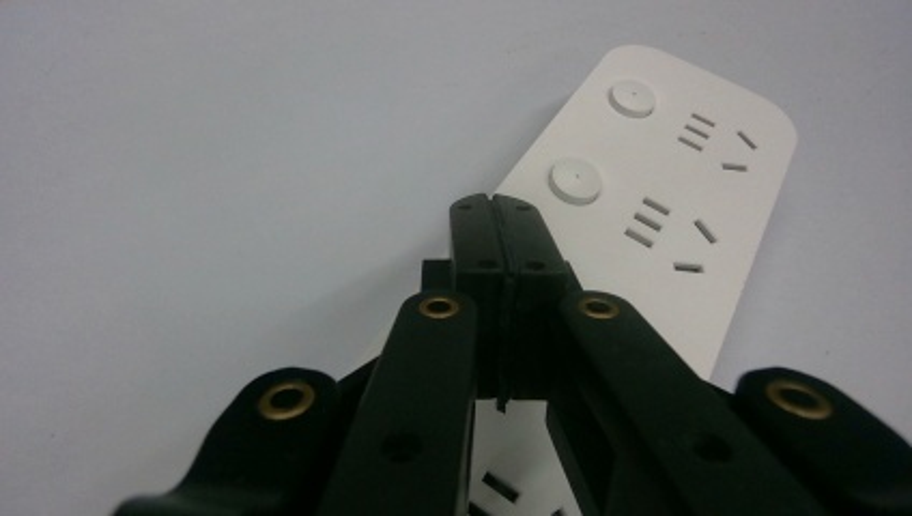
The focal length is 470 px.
[request] Let's figure out how wide the round white button near 575,179 is. (Unit: meters)
[reply] ~0.014 m.
[request] How far do you reckon the round white button near 575,179 is from the power strip near 648,175? (Unit: meters)
[reply] ~0.024 m.
[request] At what distance from the camera does the round white button near 575,179 appear? (Unit: meters)
[reply] ~0.132 m.
